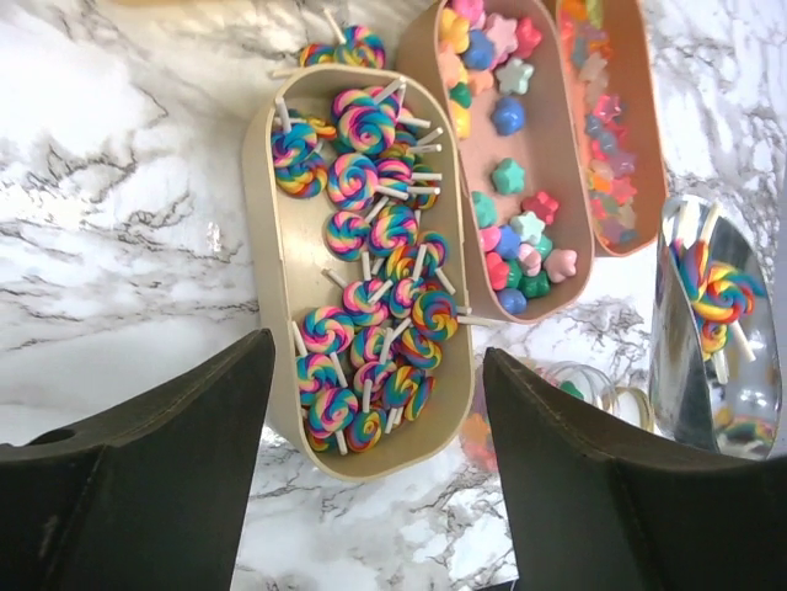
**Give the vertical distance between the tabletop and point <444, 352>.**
28mm

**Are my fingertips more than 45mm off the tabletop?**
yes

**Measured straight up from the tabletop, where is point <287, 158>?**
21mm

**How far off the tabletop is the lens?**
235mm

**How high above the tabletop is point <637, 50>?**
39mm

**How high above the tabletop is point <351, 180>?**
18mm

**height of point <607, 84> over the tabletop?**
17mm

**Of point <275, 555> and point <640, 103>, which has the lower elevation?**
point <275, 555>

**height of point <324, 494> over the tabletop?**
0mm

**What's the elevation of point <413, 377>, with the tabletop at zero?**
28mm

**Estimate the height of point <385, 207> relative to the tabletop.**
17mm

